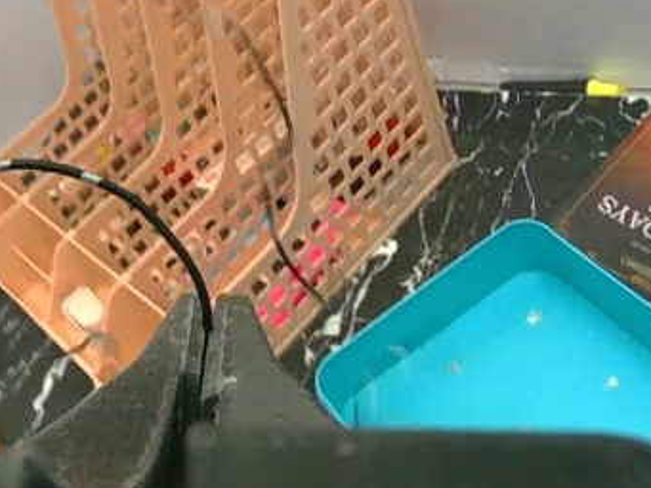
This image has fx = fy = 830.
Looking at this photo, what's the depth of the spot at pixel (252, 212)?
Approximately 657 mm.

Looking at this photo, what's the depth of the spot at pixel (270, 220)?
Approximately 663 mm.

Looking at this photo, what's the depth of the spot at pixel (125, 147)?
Approximately 743 mm.

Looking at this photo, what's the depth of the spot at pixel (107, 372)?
Approximately 610 mm.

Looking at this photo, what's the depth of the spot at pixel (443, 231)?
Approximately 640 mm.

